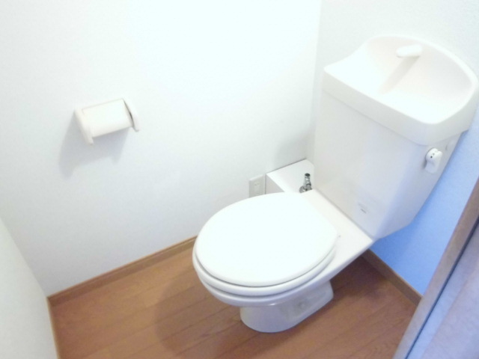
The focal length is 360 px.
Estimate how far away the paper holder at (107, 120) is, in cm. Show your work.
Edges: (79, 128), (135, 112)
Real span ≈ 17.1 cm
Apparent span = √((135 - 79)² + (128 - 112)²) = 58 px
Distance from the camera = focal length · real span / apparent span = 360 · 17.1 / 58 = 106.1 cm
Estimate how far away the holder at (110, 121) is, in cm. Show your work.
Edges: (79, 128), (135, 112)
Real span ≈ 16.9 cm
Apparent span = √((135 - 79)² + (128 - 112)²) = 58 px
Distance from the camera = focal length · real span / apparent span = 360 · 16.9 / 58 = 104.9 cm
